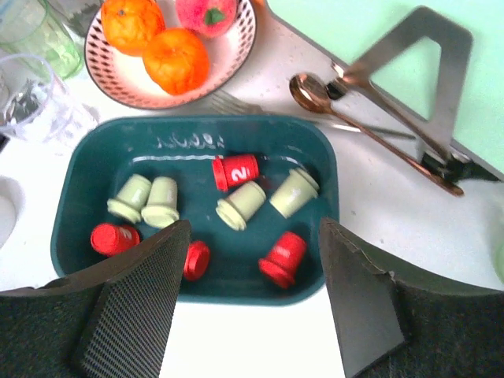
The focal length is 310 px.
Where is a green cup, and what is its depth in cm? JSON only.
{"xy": [237, 209], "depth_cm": 29.2}
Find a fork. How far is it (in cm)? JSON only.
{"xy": [224, 102], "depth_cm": 36.0}
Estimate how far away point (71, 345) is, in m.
0.060
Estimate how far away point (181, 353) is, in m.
0.287
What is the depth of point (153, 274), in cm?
10.2
